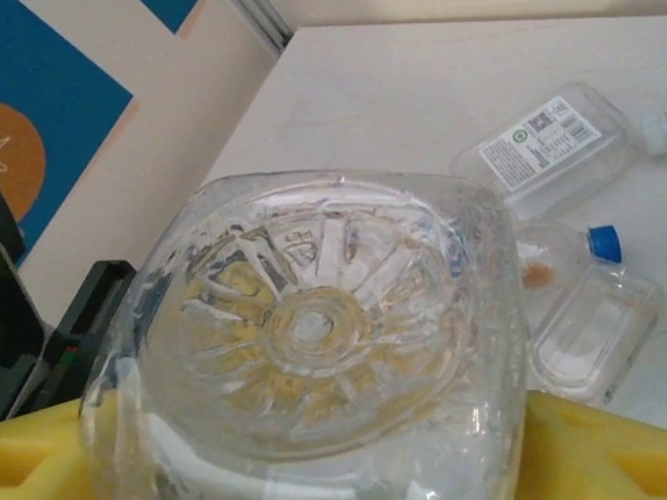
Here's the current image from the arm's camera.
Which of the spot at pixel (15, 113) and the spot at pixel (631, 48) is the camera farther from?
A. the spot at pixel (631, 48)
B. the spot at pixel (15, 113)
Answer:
B
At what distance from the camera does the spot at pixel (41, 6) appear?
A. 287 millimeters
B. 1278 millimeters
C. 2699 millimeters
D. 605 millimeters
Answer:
D
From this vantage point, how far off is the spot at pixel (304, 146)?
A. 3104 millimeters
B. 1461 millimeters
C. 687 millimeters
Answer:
C
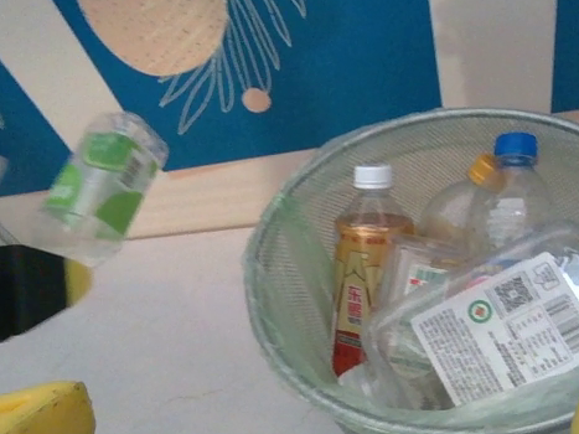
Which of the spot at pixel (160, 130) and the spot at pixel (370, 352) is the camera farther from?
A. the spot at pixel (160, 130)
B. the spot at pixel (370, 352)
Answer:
A
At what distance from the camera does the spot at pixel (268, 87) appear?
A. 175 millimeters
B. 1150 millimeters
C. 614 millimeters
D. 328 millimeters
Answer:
C
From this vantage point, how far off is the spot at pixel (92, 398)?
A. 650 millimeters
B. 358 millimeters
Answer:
A
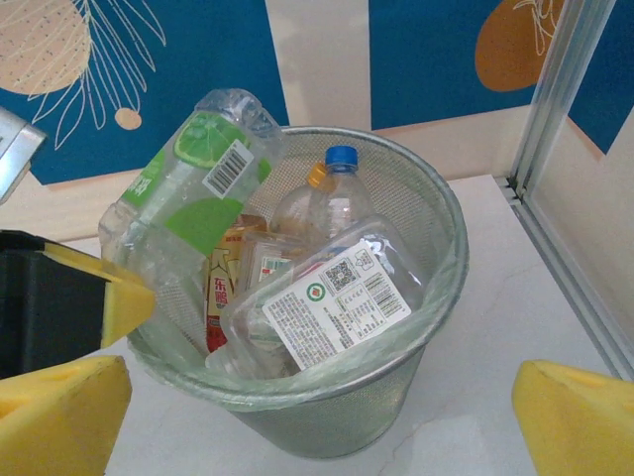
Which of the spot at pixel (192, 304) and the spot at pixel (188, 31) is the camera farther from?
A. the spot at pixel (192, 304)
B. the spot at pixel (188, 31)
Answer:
B
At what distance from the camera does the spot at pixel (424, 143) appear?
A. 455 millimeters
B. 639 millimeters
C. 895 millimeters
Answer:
B
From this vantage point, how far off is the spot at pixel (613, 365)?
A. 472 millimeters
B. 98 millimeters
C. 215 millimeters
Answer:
A
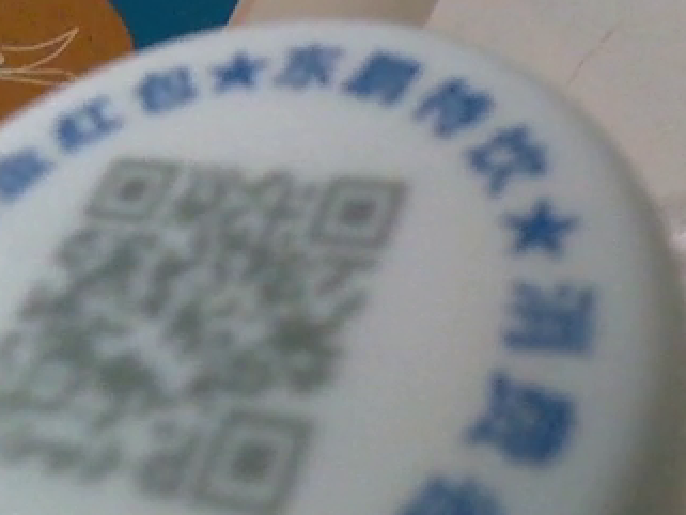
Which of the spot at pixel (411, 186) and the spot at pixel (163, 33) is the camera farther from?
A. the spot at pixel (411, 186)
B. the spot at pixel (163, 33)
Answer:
B
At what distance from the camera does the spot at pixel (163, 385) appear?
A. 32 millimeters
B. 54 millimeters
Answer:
B
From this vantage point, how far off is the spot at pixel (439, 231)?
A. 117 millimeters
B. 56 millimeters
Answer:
B
